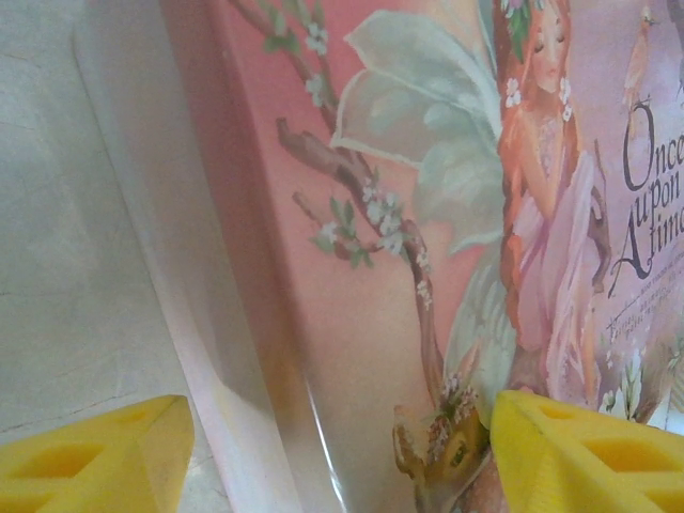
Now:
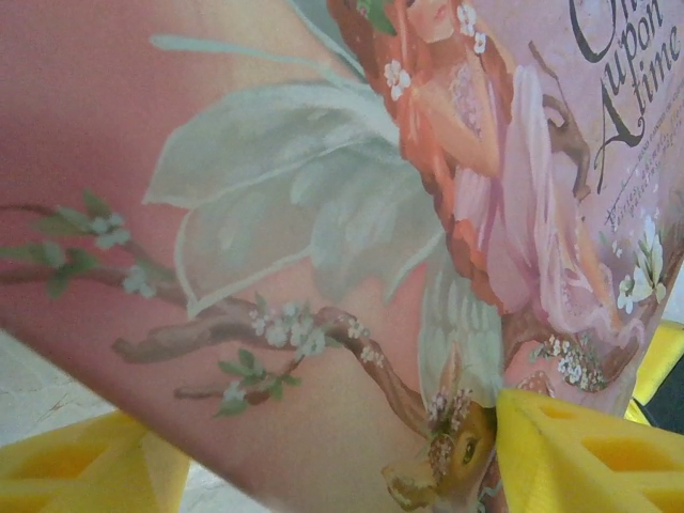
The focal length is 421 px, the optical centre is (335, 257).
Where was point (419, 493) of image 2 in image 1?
moved
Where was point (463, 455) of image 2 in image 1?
moved
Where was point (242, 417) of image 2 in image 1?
moved
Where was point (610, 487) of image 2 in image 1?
on the gripper
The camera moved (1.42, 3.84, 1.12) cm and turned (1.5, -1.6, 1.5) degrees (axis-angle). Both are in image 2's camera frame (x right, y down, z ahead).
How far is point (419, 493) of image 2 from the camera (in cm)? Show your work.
Same point in image 1: it moved, so can't triangulate
Depth by eye ≈ 7.4 cm
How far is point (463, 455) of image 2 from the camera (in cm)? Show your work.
Same point in image 1: it moved, so can't triangulate
Depth by eye ≈ 8.1 cm
